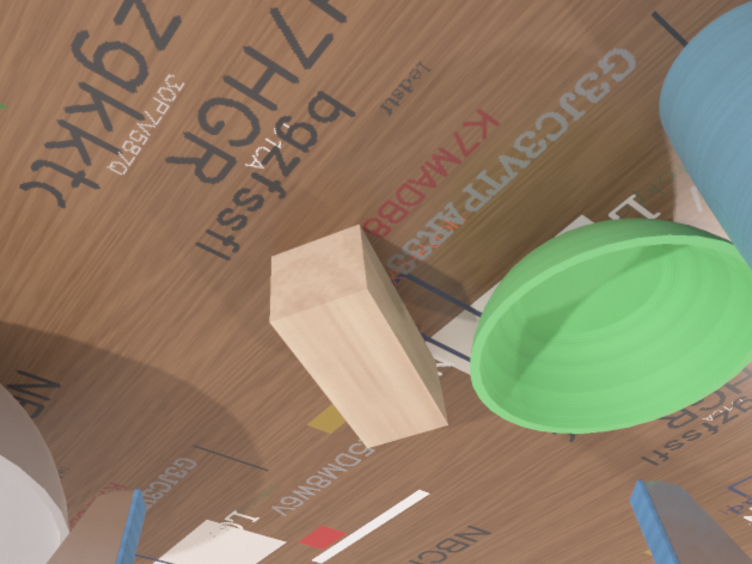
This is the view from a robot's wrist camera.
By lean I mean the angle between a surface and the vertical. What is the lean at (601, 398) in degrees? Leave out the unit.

26

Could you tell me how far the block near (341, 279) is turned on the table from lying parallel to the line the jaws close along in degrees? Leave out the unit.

66

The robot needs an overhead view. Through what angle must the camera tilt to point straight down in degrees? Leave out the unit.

45

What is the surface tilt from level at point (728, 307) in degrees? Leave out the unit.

63

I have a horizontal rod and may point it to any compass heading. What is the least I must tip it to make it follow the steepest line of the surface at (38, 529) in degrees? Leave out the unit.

63

